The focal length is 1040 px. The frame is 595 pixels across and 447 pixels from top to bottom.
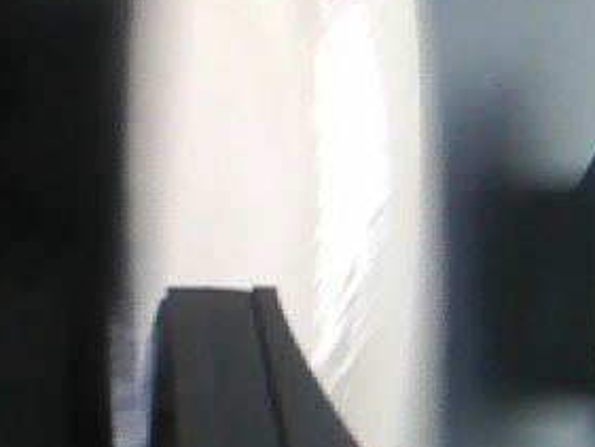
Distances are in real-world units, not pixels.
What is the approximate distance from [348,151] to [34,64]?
3.74 inches

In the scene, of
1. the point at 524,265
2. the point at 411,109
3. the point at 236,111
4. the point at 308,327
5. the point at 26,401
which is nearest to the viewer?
the point at 26,401

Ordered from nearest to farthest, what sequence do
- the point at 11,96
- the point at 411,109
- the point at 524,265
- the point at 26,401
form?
1. the point at 26,401
2. the point at 11,96
3. the point at 411,109
4. the point at 524,265

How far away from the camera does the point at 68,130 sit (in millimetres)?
182

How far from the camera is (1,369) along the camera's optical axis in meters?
0.091

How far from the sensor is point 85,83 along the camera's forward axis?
0.186 metres

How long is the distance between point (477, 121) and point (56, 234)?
28.7 centimetres

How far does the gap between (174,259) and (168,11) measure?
44mm

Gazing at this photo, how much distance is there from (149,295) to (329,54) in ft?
0.361

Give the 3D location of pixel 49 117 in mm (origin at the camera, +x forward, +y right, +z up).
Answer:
(179, -43, 18)

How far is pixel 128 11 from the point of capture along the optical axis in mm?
165

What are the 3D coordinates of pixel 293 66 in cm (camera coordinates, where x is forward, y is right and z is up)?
(22.4, -0.1, 3.3)

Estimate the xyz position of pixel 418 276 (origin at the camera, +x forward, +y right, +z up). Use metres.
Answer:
(0.297, 0.032, -0.014)

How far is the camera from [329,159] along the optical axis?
24.4cm

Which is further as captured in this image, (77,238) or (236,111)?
(236,111)

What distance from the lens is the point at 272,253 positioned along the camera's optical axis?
0.734 feet

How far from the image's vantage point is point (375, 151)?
263 mm

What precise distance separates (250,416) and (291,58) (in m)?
0.142

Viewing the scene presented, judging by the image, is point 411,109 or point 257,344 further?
point 411,109

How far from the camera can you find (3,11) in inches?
6.62

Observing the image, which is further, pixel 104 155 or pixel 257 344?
pixel 104 155

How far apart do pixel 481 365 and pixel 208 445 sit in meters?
0.371

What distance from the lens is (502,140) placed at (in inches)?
18.63
